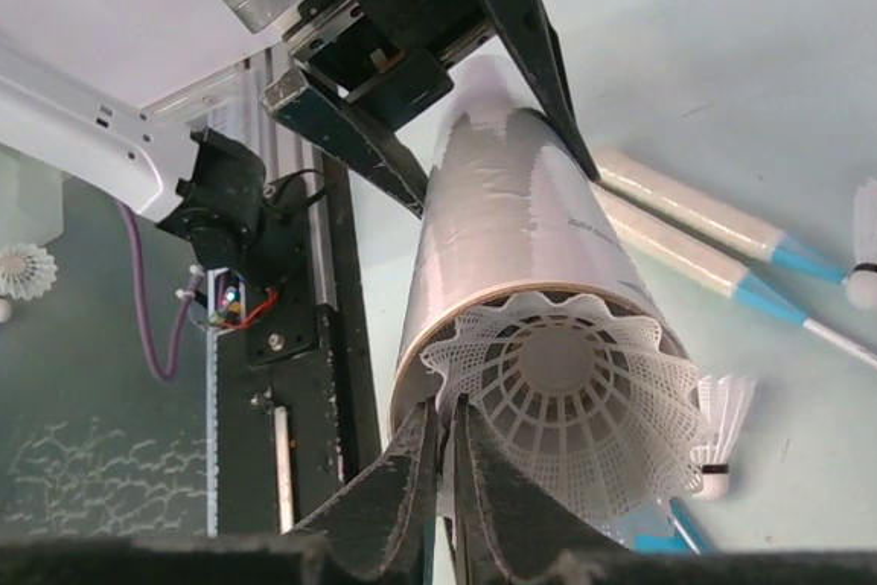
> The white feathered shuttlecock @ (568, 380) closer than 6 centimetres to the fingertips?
Yes
